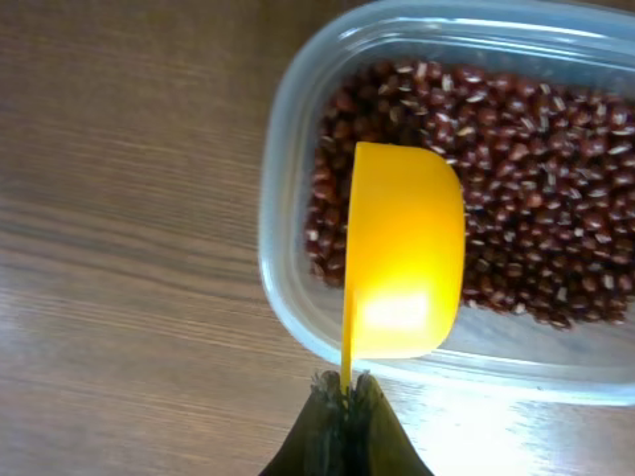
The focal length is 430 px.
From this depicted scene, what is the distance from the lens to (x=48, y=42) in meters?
0.20

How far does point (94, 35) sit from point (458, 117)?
163mm

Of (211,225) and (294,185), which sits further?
(211,225)

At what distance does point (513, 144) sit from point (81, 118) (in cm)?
19.0

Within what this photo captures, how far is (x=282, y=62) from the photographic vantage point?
191 mm

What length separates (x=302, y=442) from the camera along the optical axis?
0.209 ft

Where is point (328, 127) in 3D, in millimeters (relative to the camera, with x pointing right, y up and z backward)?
(4, 37, -143)

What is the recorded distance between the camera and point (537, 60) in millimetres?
137

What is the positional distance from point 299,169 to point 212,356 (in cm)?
13.7

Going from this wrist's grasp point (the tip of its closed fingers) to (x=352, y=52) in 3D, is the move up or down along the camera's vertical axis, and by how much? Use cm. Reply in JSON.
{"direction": "up", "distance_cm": 8.8}

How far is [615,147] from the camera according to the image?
0.15 meters

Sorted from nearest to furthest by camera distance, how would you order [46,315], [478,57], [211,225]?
1. [478,57]
2. [211,225]
3. [46,315]

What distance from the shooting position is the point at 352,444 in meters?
0.07

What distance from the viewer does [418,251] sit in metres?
0.10

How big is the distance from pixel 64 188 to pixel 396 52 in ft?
0.57

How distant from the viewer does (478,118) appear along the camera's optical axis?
0.15m

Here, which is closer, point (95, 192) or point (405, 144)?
point (405, 144)

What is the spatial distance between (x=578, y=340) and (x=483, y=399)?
0.06m

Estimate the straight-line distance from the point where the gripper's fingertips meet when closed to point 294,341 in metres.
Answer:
0.13

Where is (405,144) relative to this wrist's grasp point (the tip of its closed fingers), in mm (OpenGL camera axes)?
(23, 67, -53)

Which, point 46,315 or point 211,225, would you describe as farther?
point 46,315

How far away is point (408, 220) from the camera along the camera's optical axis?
0.10m

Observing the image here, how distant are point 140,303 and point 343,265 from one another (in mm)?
125

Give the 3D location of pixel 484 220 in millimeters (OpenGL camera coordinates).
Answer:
(66, 7, -165)

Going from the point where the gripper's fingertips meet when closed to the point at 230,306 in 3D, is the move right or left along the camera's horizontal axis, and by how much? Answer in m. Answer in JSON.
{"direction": "left", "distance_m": 0.052}

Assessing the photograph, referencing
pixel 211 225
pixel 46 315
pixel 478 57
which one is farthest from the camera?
pixel 46 315

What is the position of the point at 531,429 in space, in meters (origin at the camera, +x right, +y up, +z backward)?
(0.117, -0.105, -0.225)
